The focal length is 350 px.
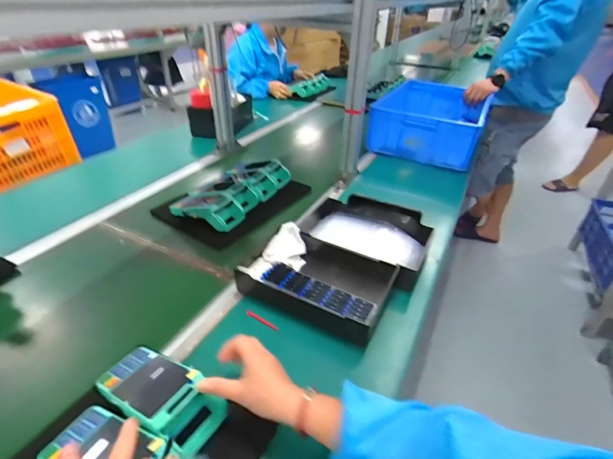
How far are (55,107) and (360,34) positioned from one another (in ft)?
4.474

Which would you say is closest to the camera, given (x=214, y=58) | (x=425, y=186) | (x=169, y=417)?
(x=169, y=417)

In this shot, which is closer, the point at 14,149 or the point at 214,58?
the point at 214,58

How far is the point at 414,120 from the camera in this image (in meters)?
1.079

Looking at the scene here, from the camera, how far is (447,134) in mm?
1059

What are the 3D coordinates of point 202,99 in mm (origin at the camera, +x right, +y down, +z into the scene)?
(-348, -435, 1169)

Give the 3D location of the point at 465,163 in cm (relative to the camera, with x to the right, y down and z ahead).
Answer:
(47.4, -19.7, 104.2)

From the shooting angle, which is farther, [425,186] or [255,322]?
[425,186]

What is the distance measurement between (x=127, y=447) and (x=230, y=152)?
0.983 meters

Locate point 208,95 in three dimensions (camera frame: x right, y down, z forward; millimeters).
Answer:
(-327, -448, 1168)

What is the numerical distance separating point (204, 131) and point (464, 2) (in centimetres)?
151.8

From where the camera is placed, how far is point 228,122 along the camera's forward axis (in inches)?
44.51

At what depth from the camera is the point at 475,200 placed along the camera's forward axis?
5.961 ft

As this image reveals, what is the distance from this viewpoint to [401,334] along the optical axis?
0.645 m

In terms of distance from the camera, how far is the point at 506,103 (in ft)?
4.751

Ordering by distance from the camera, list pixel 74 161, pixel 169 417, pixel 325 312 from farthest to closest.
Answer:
1. pixel 74 161
2. pixel 325 312
3. pixel 169 417

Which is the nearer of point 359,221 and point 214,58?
point 359,221

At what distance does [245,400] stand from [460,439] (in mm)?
225

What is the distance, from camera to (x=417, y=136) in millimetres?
1100

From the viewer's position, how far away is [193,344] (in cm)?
54.9

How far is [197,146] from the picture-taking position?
1246 mm

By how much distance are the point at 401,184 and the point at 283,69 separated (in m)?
1.055

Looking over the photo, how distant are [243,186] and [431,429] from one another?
681 mm
